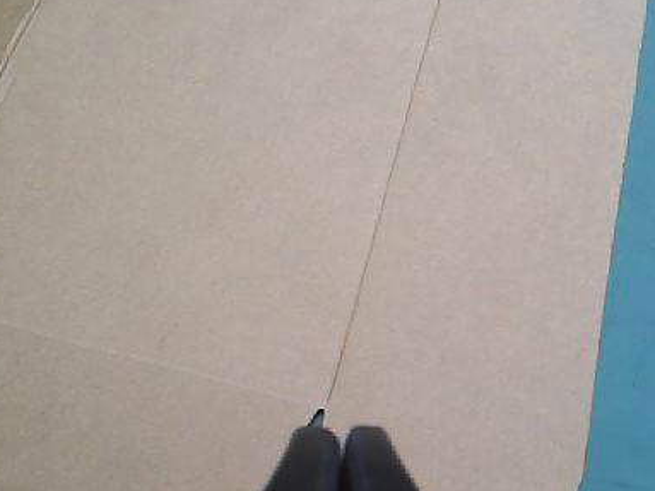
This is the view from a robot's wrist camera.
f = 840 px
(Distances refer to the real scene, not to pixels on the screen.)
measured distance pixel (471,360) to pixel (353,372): 47 millimeters
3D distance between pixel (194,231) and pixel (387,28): 139 millimeters
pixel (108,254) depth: 353 millimeters
